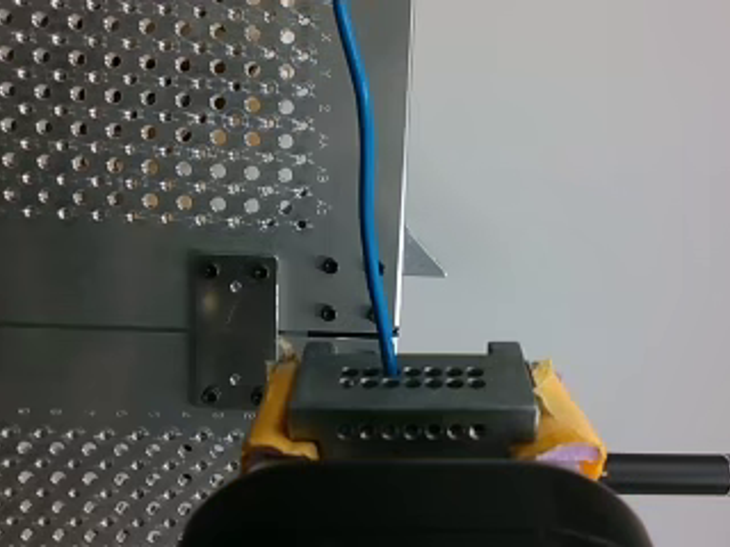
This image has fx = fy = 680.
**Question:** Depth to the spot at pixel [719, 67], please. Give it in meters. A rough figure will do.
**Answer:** It's 0.43 meters away.

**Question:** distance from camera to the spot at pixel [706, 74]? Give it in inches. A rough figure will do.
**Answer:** About 17 inches.

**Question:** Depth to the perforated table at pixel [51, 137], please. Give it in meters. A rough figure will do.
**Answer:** About 0.42 meters from the camera.

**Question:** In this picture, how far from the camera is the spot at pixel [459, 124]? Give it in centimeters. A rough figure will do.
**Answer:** Maybe 44 centimeters.

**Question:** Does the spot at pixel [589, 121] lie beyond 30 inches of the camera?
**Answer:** No

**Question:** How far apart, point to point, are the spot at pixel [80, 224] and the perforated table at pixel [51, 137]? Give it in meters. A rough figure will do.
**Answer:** 0.05 meters

